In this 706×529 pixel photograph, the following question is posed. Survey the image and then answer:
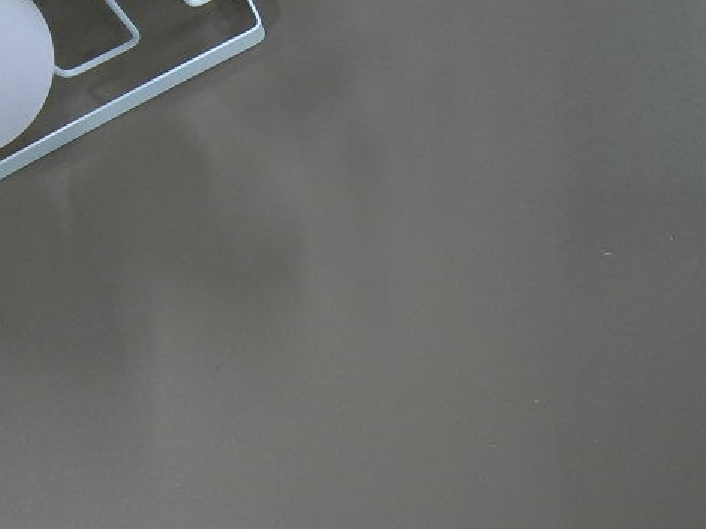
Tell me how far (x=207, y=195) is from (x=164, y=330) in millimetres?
71

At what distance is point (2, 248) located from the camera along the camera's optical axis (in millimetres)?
354

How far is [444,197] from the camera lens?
0.351 metres

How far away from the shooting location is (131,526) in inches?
13.27

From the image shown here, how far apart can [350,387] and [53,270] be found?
0.161 meters

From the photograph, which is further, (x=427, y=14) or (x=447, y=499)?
(x=427, y=14)

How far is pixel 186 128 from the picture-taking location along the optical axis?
35.9 centimetres

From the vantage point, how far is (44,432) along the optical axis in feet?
1.127

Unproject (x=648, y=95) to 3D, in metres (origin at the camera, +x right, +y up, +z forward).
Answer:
(0.149, 0.085, 0.354)

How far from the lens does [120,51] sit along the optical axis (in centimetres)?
35.8

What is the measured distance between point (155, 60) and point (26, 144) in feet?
0.256

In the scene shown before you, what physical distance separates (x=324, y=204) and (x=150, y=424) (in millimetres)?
139

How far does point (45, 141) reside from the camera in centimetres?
34.6

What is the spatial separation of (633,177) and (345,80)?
6.00 inches

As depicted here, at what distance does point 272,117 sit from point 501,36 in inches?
4.86

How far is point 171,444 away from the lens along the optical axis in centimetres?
34.1

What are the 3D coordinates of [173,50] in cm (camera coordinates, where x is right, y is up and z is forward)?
(-9.2, 10.9, 36.1)

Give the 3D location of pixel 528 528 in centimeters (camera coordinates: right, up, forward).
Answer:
(8.5, -12.8, 33.2)

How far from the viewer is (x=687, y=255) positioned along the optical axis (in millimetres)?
345

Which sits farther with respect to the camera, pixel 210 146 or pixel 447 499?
pixel 210 146
